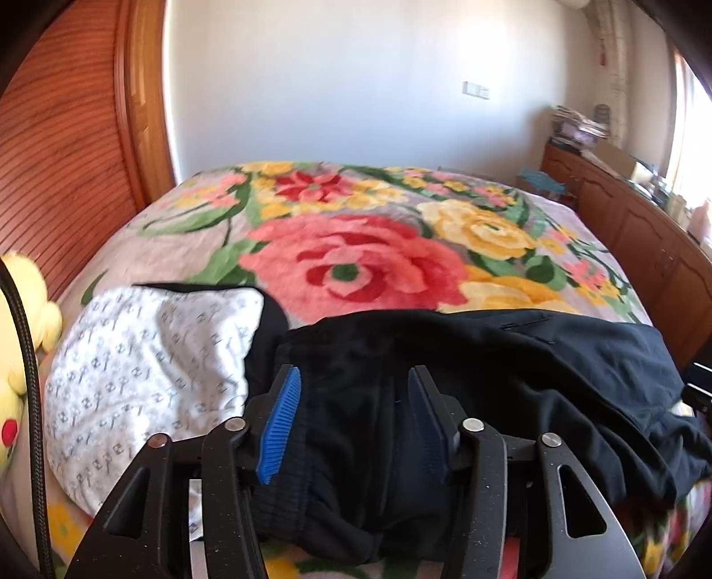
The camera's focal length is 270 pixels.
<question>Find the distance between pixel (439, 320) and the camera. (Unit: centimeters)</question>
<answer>About 25.4 cm</answer>
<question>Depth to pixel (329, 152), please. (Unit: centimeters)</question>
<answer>About 152.0 cm</answer>
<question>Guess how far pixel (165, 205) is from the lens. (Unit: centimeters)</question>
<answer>About 59.8 cm</answer>
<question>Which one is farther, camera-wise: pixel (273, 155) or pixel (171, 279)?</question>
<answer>Pixel (273, 155)</answer>
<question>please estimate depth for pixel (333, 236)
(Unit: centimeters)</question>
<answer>About 48.6 cm</answer>
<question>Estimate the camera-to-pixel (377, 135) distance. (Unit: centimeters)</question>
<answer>About 143.8 cm</answer>
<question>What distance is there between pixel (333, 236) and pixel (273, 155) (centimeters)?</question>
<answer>About 143.2 cm</answer>
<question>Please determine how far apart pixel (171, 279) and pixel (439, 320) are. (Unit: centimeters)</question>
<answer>About 39.6 cm</answer>
